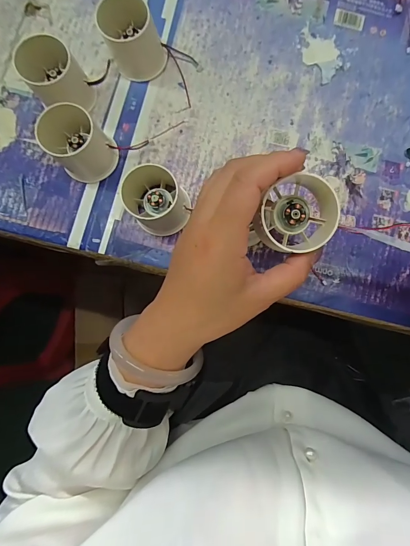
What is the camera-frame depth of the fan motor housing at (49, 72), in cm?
29.9
